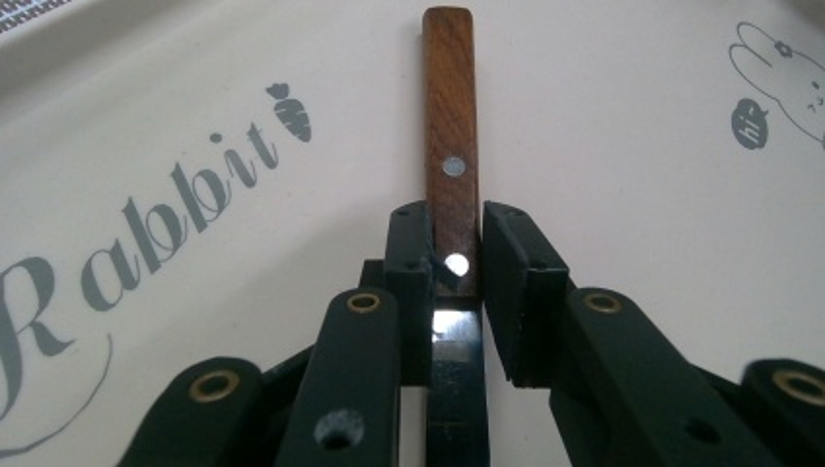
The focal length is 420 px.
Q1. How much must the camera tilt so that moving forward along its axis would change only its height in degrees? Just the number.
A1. 27

